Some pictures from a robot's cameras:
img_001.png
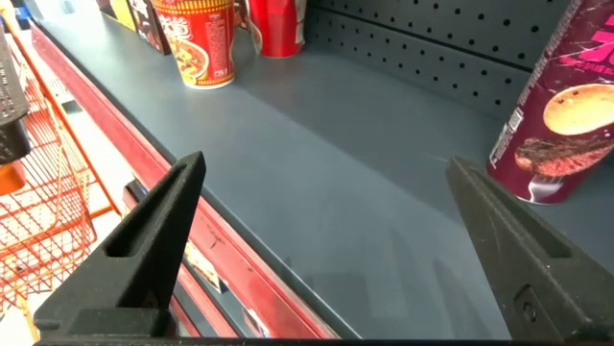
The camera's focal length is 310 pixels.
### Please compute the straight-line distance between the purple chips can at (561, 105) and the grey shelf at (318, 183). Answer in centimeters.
~18.9 cm

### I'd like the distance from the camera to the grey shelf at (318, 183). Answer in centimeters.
About 27.9 cm.

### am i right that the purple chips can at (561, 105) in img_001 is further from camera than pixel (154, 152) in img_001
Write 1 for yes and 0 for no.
0

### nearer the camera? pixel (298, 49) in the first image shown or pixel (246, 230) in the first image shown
Pixel (246, 230) in the first image shown.

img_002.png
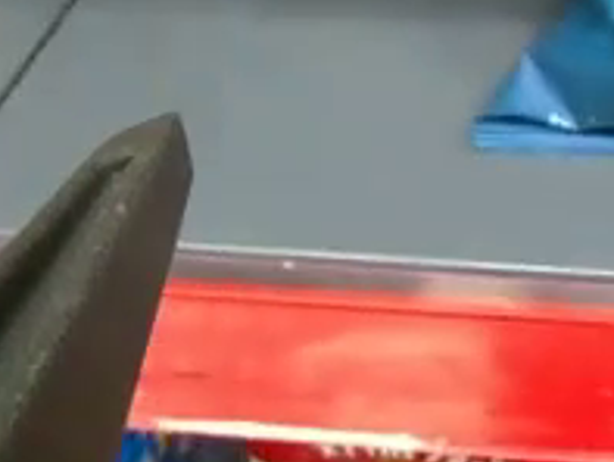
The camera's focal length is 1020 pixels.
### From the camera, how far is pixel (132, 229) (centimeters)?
Its depth is about 10.9 cm.

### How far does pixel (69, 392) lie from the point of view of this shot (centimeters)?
9.6 cm, roughly.

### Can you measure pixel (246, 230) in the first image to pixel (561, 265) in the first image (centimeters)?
Straight line: 20.1 cm.

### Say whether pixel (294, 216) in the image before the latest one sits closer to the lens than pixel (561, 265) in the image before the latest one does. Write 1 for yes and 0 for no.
0

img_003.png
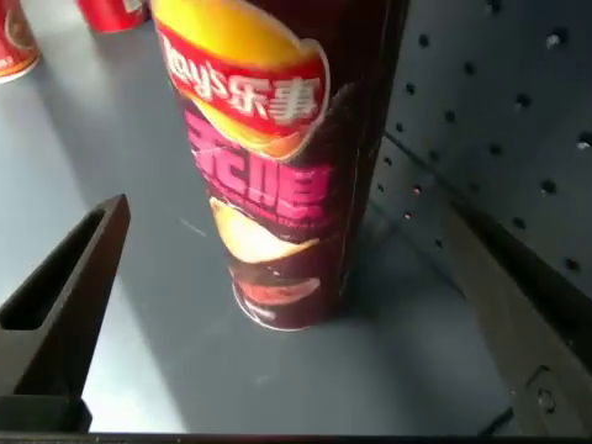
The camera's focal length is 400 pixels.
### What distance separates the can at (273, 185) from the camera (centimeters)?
Close to 14.1 cm.

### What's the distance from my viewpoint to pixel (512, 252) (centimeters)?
Roughly 10.1 cm.

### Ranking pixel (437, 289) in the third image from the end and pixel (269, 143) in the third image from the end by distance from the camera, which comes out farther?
Pixel (269, 143) in the third image from the end, by depth.

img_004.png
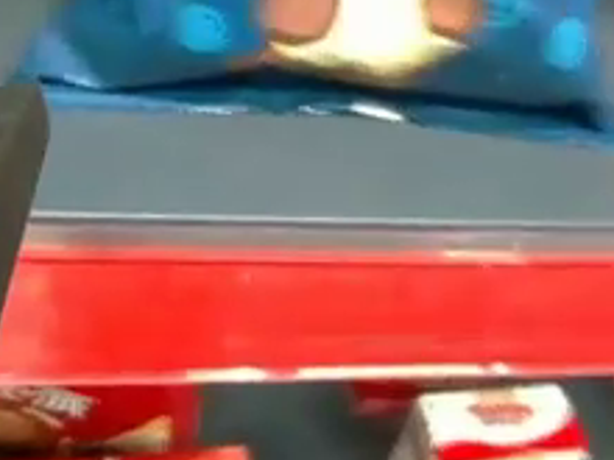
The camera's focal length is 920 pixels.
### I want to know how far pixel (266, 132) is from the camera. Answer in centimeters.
It's about 29.6 cm away.

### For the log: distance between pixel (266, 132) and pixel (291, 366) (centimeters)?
I'd say 7.5 cm.

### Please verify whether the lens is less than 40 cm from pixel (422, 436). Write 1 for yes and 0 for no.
0

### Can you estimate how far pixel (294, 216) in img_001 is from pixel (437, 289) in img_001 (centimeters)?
Around 11.4 cm, point to point.

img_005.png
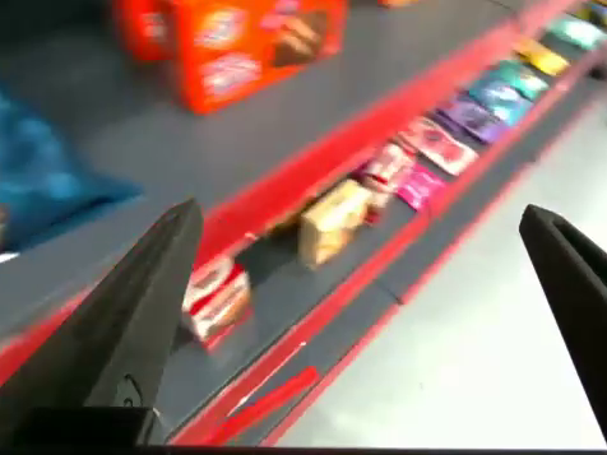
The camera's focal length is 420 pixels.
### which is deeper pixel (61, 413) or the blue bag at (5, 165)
The more distant is the blue bag at (5, 165).

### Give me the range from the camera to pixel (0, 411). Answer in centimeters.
Pixel (0, 411) sits about 6.5 cm away.

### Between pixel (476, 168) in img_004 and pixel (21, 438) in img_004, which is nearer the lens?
I'd say pixel (476, 168) in img_004.

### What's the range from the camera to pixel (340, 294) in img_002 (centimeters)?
Around 26.0 cm.

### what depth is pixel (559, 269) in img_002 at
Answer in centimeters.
Looks like 25.1 cm.

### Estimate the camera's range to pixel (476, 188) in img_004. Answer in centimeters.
It's roughly 29.6 cm from the lens.

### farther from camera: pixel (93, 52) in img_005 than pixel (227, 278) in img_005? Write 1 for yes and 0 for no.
0

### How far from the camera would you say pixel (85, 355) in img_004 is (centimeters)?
That's 26.9 cm.

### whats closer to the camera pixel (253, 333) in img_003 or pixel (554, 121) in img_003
Pixel (554, 121) in img_003 is closest.

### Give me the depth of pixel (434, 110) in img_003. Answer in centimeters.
20.5 cm.

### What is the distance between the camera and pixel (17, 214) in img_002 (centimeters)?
I'd say 29.4 cm.

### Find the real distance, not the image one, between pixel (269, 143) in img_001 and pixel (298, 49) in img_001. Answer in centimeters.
It's about 22.6 cm.

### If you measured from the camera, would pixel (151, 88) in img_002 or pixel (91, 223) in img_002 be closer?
Closer: pixel (91, 223) in img_002

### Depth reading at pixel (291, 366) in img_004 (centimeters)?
Approximately 28.3 cm.

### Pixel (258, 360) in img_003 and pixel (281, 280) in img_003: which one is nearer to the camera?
I'd say pixel (281, 280) in img_003.

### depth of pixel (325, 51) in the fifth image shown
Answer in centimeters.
45.2 cm.

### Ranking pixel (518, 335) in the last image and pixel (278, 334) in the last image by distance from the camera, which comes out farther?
It would be pixel (518, 335) in the last image.

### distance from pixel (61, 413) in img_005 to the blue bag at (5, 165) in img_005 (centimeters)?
I get 23.7 cm.

